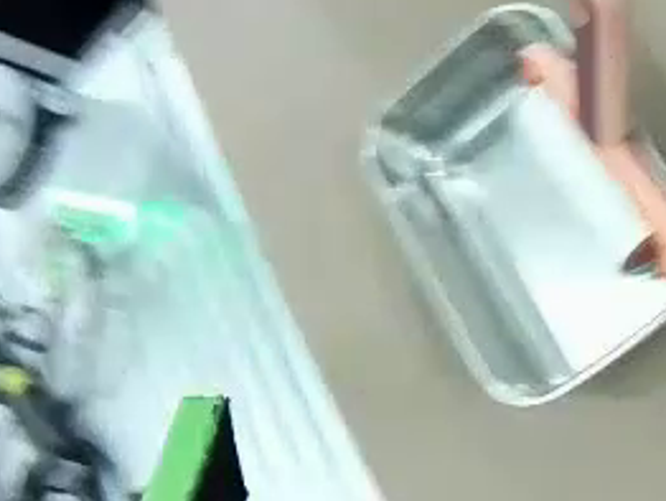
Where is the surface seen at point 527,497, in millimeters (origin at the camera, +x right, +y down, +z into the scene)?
(98, 129, 458)

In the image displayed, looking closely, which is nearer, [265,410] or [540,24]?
[540,24]

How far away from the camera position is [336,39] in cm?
59.0

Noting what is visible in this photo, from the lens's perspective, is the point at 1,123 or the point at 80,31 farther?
the point at 80,31

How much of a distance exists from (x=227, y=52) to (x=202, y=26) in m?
0.04

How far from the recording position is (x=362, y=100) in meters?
0.57

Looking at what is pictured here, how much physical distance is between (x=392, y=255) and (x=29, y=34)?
193.0 centimetres

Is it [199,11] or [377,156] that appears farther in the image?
[199,11]

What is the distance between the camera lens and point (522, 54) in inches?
17.41

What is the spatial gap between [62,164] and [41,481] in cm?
31.1

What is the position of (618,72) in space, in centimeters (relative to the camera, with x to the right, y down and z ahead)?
(11.1, -7.0, 34.3)

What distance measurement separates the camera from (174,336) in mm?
849

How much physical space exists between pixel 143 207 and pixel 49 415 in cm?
23.2

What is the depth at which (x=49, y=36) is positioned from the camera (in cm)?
223.1

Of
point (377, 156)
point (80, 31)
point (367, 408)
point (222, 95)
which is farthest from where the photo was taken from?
point (80, 31)

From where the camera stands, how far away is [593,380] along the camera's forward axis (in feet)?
1.47

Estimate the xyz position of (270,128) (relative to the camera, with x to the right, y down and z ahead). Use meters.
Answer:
(-0.042, -0.081, 0.611)

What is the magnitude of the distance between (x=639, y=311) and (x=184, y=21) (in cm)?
41.9

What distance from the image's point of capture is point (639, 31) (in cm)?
46.2

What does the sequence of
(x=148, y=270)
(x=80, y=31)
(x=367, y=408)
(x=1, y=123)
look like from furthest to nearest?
(x=80, y=31) > (x=148, y=270) > (x=1, y=123) > (x=367, y=408)

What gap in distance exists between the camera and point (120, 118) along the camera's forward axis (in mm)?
885

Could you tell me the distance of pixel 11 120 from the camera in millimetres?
769

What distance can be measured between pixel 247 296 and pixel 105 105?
24.5 cm
